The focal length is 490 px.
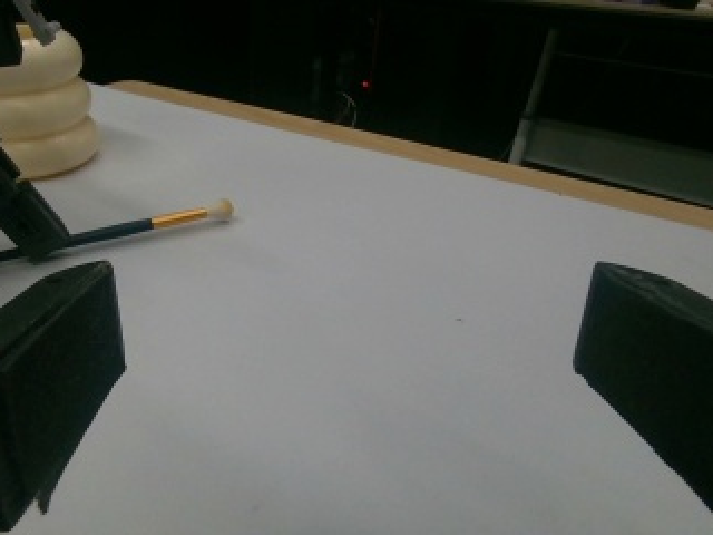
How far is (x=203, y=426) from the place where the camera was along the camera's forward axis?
187 millimetres

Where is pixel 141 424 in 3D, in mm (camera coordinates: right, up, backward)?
(-85, -63, -185)

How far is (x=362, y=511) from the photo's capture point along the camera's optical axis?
16.7 cm

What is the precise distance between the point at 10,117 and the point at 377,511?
1.149ft

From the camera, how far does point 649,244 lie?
13.13 inches

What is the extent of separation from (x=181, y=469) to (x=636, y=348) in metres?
0.153

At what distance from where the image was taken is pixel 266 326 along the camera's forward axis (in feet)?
0.779

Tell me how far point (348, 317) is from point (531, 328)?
9.2cm

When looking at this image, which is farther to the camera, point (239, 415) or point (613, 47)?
point (613, 47)

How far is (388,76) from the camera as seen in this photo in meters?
1.818

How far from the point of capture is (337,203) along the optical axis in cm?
35.1

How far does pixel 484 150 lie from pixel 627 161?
409mm

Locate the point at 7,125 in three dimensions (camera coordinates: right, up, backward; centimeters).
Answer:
(-24.9, 10.1, -32.1)

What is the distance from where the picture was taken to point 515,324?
0.256m

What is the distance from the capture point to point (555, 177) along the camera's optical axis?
1.508 feet

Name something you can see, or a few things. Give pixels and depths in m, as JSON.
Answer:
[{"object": "stick", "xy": [114, 230], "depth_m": 0.279}, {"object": "cream pot", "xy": [43, 101], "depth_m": 0.328}]

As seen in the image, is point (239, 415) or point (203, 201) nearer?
point (239, 415)

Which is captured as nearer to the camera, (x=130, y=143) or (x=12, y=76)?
(x=12, y=76)
